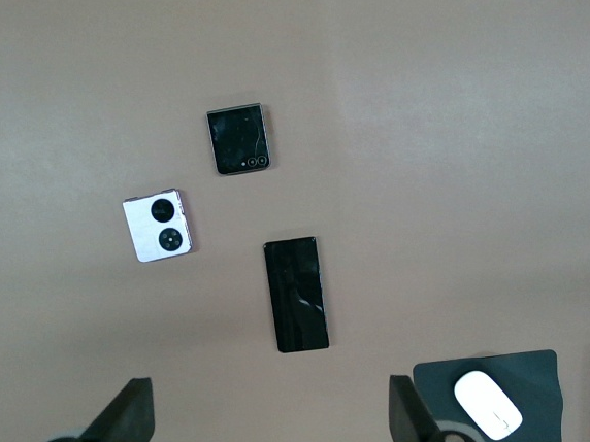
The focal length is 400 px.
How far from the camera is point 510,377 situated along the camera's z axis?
1.826 ft

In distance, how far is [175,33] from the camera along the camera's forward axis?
522mm

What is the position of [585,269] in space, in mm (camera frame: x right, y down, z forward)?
(402, 67, 544)

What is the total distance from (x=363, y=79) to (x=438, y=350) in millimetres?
387

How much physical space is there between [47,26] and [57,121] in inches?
4.70

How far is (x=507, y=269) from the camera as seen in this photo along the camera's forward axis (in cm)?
54.6

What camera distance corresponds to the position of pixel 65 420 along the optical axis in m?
0.576

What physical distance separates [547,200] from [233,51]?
1.521 feet

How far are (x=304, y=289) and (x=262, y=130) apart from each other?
0.220m

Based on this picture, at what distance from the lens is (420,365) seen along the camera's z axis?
0.558 metres

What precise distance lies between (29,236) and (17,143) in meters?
0.126

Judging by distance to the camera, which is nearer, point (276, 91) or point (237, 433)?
point (276, 91)

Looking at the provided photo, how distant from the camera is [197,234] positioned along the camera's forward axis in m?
0.549

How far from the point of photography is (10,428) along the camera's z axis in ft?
1.894

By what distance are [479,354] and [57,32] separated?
0.718 meters

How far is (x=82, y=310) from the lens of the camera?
560mm

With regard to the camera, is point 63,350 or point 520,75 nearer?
point 520,75

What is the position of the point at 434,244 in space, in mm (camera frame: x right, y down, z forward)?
(191, 33, 544)

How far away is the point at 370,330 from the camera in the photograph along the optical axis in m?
0.557

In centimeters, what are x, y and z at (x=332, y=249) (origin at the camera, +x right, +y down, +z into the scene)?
(5.2, 4.0, 54.7)
